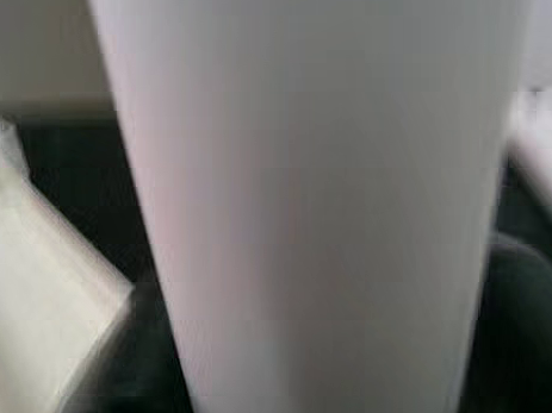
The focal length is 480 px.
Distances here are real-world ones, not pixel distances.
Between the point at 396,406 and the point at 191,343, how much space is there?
0.082 feet

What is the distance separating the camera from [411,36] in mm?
48

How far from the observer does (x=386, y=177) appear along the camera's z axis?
5.3 cm

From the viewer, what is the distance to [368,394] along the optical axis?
0.176 ft

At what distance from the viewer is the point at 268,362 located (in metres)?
0.052

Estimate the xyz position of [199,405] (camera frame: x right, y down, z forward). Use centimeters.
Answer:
(-0.9, 2.5, 6.0)

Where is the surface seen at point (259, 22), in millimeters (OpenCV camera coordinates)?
(-2, -18, 48)

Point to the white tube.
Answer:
(312,201)

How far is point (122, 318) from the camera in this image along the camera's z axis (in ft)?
0.216

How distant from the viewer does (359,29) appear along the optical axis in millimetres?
47

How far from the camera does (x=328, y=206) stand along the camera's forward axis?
54 millimetres

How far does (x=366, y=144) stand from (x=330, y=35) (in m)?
0.012

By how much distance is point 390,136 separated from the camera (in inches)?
2.04

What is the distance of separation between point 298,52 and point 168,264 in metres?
0.028
